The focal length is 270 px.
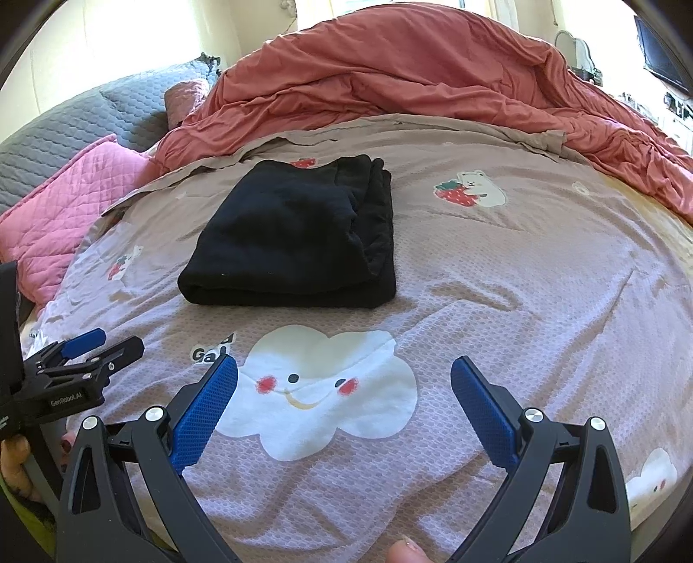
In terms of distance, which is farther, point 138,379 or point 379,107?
point 379,107

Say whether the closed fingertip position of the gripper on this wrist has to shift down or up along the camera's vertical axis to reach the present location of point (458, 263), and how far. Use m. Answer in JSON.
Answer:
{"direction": "up", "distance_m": 0.055}

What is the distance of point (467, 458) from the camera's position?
109 mm

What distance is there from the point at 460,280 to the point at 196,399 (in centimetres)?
19.3

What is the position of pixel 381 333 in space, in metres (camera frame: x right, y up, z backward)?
(0.027, -0.034, -0.185)

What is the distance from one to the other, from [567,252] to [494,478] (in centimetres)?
23.0

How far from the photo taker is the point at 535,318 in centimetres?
16.1

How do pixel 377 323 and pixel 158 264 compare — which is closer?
pixel 377 323

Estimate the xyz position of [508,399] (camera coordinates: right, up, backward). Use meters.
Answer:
(0.056, -0.039, -0.071)

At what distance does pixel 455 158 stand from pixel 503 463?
433 millimetres

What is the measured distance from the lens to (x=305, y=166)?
1.427 ft

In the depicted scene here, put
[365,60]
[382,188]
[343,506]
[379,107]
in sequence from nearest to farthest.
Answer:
[343,506]
[382,188]
[365,60]
[379,107]

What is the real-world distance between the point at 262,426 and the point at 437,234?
9.04 inches

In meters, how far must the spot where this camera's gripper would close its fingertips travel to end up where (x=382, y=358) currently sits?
0.043

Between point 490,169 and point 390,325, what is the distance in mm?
310

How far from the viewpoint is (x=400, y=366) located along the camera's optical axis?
0.156 metres

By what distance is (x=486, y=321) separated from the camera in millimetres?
170

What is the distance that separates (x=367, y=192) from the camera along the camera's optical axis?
0.270 metres

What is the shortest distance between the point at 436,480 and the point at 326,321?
141mm

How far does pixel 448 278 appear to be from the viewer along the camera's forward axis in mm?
201

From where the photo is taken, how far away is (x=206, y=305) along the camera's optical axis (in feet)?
0.783

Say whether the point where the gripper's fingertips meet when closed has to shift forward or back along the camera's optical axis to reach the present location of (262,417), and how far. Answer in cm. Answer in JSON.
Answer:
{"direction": "forward", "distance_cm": 2.4}

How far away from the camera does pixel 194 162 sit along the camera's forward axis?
22.41 inches

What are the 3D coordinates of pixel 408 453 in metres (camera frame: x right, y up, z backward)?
(0.035, -0.091, -0.121)

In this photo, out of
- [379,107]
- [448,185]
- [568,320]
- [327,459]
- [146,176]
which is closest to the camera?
[327,459]

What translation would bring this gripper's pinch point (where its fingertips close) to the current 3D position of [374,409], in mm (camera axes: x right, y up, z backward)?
(17, -35, -12)

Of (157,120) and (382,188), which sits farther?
(157,120)
